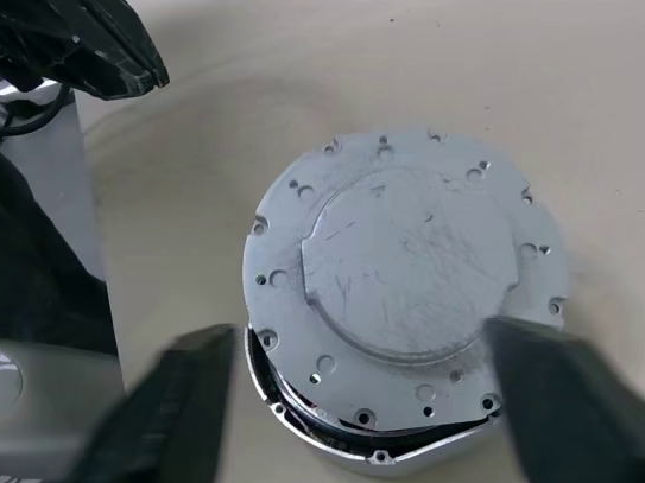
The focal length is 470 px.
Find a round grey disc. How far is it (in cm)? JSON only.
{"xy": [392, 240], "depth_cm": 11.6}
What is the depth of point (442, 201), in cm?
12.0
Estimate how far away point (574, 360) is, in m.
0.07
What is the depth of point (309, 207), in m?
0.13
